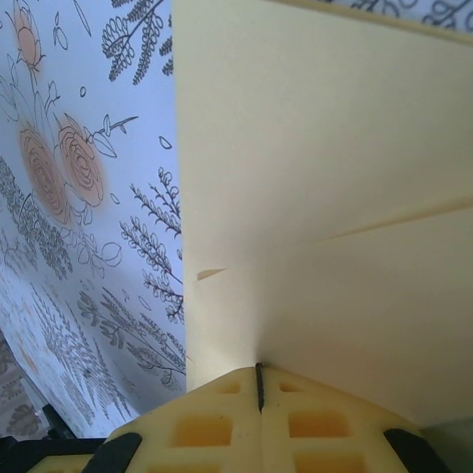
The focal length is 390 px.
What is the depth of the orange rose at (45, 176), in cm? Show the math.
Physical span: about 3.8 cm
Endpoints: (25, 130), (65, 222)
Span in pixels = sqrt((65 - 25)^2 + (222 - 130)^2) = 100 px
Depth = focal length * physical span / span in pixels = 390 * 3.8 / 100 = 14.8 cm
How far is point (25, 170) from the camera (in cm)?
16.8
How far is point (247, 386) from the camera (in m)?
0.079
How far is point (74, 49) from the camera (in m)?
0.097
